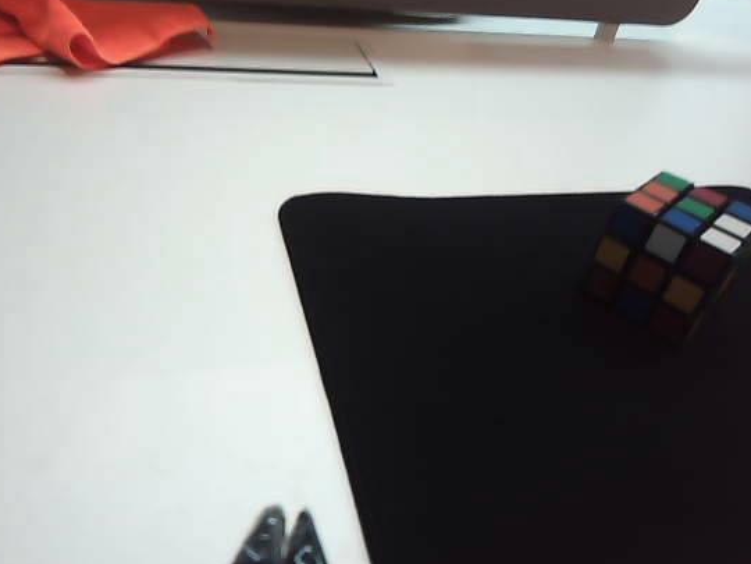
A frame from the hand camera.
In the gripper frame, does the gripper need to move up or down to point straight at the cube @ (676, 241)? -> Down
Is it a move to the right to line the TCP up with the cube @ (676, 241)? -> Yes
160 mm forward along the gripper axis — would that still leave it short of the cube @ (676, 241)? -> Yes
